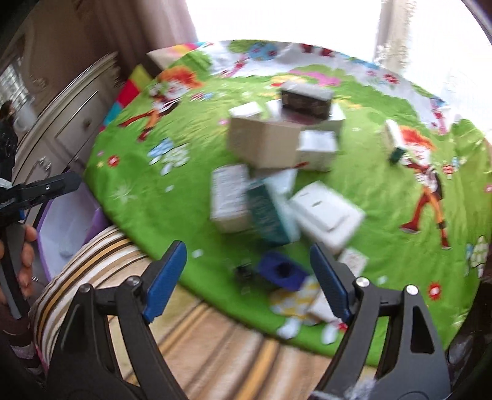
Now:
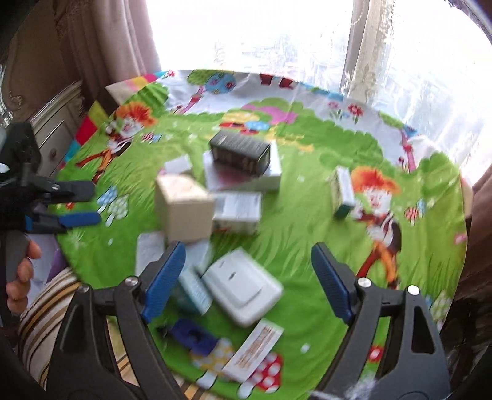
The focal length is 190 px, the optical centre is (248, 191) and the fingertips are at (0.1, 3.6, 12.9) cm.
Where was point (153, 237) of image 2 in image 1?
[232, 170]
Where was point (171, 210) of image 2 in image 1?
[266, 131]
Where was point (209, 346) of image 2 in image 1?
[298, 281]
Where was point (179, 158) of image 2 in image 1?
[246, 104]
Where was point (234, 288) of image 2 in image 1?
[320, 214]
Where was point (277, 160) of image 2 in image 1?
[338, 109]
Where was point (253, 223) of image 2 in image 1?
[329, 155]
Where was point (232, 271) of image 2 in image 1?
[315, 200]
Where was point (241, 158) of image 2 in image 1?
[312, 102]
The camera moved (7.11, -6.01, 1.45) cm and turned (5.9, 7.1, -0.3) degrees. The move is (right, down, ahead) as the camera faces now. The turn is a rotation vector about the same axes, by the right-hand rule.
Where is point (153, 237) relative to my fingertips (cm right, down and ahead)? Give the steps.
In image 1: (232, 170)
Lens distortion: too large to triangulate
Estimated depth: about 20.8 cm
Right of the camera: about -11.8 cm
Down from the camera: about 5.7 cm
From the fingertips = (right, down, depth) - fingertips = (-11.8, 5.7, 20.8) - (0.1, 3.6, 12.9) = (-11.9, 2.1, 7.9) cm
Between the fingers? no
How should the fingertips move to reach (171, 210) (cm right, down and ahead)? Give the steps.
In image 1: (266, 131)
Lens distortion: too large to triangulate
Estimated depth: about 17.1 cm
Right of the camera: about -7.5 cm
Down from the camera: about 1.8 cm
From the fingertips = (right, down, depth) - fingertips = (-7.5, 1.8, 17.1) - (0.1, 3.6, 12.9) = (-7.6, -1.8, 4.2) cm
Between the fingers? no
